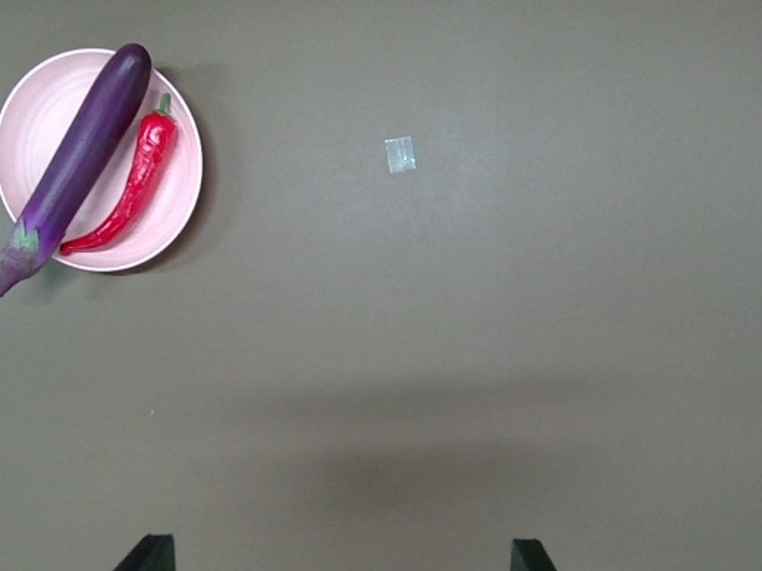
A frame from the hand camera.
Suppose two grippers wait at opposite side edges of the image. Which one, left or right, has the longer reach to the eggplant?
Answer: right
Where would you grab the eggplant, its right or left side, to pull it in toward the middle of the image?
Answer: right
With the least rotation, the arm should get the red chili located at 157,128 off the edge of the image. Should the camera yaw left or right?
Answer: right
